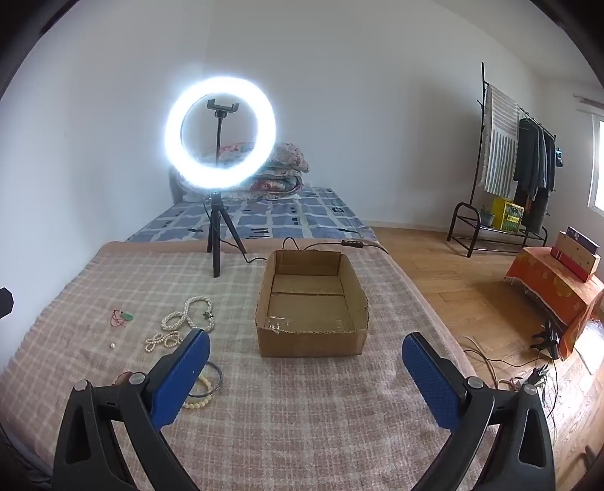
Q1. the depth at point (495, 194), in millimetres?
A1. 1404 millimetres

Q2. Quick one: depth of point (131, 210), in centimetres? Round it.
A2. 77 centimetres

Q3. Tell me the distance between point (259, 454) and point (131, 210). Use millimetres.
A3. 995 millimetres

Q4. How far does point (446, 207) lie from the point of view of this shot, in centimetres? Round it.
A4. 185 centimetres

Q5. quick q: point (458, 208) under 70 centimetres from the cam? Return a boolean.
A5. False

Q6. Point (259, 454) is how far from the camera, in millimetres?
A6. 199 millimetres

